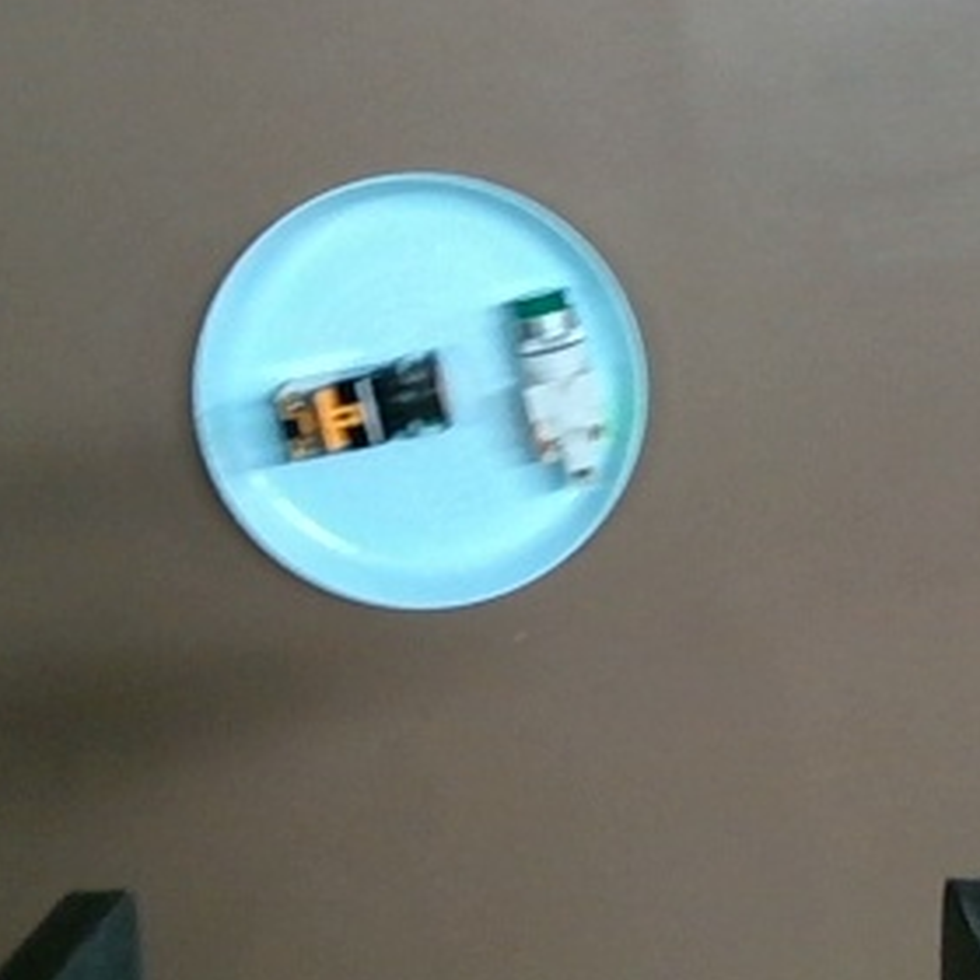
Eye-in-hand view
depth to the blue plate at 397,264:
56.7 cm
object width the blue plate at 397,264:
18.8 cm
